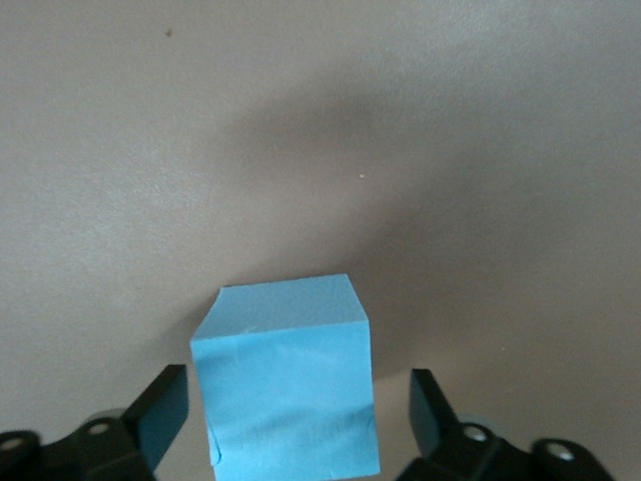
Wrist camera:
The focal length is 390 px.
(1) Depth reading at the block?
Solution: 12.8 cm
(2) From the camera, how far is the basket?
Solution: This photo doesn't show any basket.
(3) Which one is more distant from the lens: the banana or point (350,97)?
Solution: There isn't a banana in this view.
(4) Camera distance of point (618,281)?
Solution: 19.9 cm
